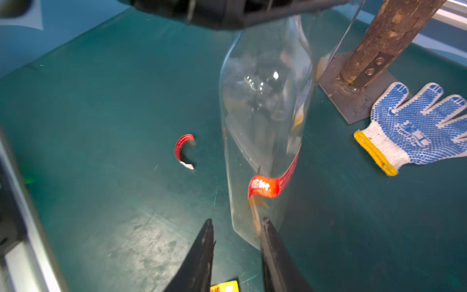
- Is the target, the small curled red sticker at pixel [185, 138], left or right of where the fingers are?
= left
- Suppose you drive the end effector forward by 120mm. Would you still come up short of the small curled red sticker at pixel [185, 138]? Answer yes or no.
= Yes
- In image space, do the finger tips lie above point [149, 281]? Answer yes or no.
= Yes
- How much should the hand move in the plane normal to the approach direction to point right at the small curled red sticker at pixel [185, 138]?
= 86mm left / 42mm down
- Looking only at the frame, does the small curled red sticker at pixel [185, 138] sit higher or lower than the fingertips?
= Higher
